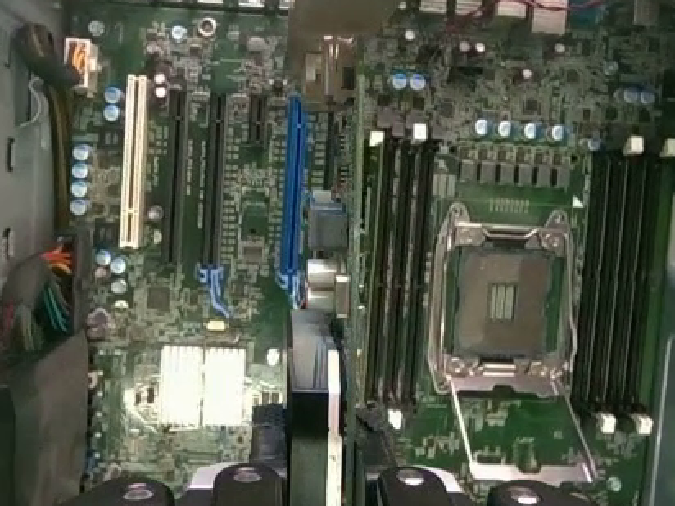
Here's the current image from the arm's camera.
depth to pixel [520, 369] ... 14.1 inches
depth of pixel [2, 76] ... 9.7 inches
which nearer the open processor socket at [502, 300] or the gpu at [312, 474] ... The gpu
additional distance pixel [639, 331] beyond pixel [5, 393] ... 5.9 inches
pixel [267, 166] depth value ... 13.1 inches
